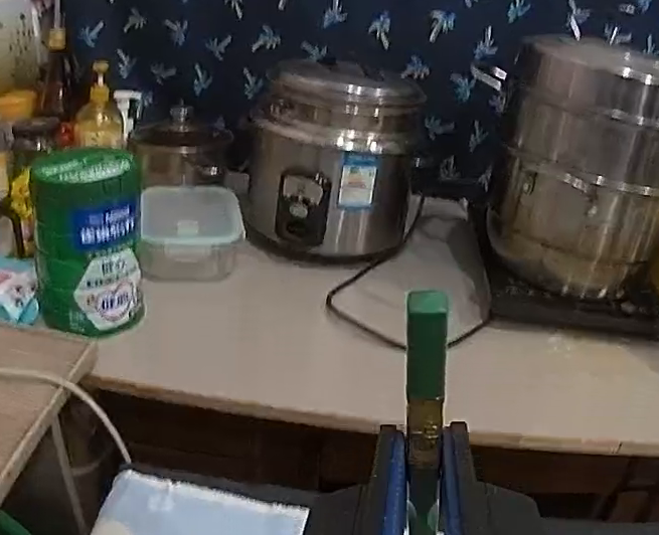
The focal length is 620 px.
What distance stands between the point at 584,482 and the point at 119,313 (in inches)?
24.95

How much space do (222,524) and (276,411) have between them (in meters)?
0.150

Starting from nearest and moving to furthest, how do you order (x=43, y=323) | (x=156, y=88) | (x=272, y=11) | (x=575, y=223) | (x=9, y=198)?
(x=43, y=323)
(x=575, y=223)
(x=9, y=198)
(x=272, y=11)
(x=156, y=88)

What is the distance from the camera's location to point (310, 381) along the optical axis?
2.095 feet

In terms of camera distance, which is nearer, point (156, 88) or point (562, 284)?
point (562, 284)

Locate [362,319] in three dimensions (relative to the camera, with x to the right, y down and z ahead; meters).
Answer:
(0.041, 0.064, 0.762)

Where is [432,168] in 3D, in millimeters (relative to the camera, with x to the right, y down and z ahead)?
(188, -185, 1128)

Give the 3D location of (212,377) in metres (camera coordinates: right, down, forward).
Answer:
(-0.123, 0.113, 0.629)

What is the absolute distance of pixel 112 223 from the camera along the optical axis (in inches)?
24.13

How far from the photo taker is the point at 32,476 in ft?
2.120

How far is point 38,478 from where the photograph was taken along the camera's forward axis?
25.56 inches

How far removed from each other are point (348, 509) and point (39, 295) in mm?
643

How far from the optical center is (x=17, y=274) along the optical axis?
68.0cm

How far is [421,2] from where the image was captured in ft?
3.152

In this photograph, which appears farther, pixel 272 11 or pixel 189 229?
pixel 272 11

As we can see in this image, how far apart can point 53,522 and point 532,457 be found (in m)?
0.612

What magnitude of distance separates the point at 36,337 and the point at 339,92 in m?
0.475

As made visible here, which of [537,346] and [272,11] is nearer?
[537,346]

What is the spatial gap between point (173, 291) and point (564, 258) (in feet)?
1.647

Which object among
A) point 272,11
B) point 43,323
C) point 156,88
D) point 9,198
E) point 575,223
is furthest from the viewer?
point 156,88

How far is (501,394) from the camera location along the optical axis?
64.7 centimetres

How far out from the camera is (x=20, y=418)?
491mm

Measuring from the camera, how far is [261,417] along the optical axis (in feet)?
2.183
